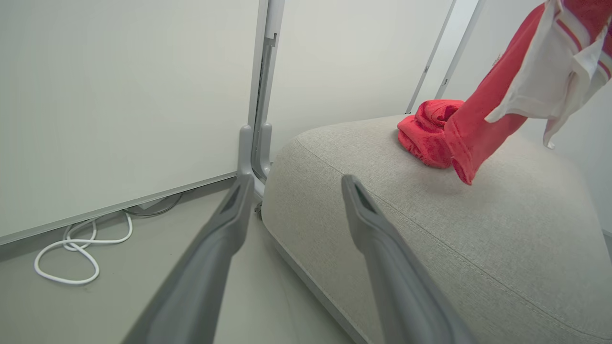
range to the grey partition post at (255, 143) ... 30.4 in
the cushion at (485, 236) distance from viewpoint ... 11.1 in
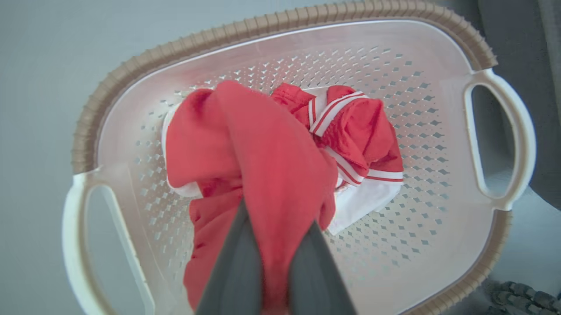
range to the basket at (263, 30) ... 5.5 in
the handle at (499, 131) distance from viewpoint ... 12.8 in
